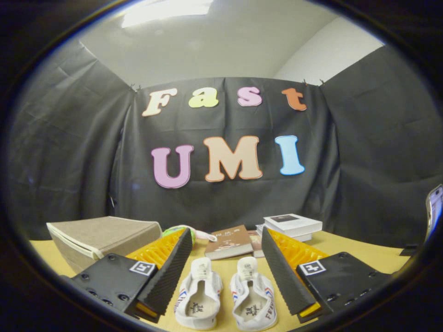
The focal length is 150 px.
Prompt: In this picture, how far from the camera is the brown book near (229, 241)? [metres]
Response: approx. 0.492 m

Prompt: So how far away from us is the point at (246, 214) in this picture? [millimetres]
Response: approx. 877 mm

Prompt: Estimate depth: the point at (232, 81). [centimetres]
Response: approx. 108.6 cm

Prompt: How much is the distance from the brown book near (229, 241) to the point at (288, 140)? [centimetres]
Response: approx. 82.0 cm

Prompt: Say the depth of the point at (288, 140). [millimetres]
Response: approx. 957 mm

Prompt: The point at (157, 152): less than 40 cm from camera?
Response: nope

